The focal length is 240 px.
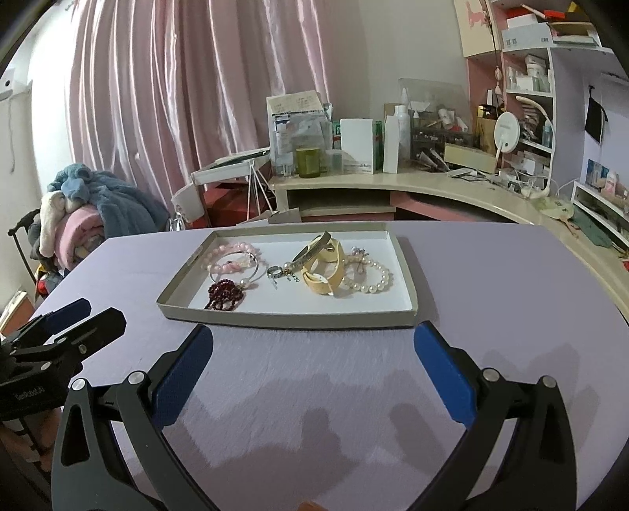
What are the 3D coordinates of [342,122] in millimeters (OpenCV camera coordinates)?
(92, -432, 701)

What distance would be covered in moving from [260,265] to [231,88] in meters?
0.905

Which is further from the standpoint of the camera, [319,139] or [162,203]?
[162,203]

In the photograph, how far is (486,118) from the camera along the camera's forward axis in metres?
0.737

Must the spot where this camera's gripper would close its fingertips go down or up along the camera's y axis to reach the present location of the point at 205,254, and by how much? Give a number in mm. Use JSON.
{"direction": "up", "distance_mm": 40}

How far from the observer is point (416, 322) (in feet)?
0.761

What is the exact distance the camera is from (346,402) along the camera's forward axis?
170 millimetres

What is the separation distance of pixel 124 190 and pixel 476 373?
137.0 centimetres

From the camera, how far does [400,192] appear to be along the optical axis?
710 millimetres

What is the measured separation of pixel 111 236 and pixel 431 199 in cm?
123.3

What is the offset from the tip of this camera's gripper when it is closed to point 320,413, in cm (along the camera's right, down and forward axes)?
(0.4, 8.8, 3.5)

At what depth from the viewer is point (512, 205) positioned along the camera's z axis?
1.671ft

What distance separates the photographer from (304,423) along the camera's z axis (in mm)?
157

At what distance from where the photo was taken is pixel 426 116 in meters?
0.804

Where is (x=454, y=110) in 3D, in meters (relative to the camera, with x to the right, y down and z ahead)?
(0.643, -0.668, 0.827)

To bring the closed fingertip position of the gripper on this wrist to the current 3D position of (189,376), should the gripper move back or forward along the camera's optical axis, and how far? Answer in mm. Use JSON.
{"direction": "back", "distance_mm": 50}

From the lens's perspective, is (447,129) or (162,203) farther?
(162,203)

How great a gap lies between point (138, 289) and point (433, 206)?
2.445 feet

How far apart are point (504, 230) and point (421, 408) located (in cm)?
40.6

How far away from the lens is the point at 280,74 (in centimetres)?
83.4

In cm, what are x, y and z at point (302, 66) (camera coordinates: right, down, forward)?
(-5.3, -82.7, 82.3)

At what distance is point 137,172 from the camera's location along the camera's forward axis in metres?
1.037

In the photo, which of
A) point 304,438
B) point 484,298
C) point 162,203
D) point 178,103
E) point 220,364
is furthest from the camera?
point 162,203

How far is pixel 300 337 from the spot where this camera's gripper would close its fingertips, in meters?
0.113

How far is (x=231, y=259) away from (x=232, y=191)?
58.7 centimetres

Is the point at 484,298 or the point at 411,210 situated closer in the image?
the point at 484,298

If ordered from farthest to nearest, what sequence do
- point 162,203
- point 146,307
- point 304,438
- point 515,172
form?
point 162,203 > point 515,172 > point 146,307 > point 304,438
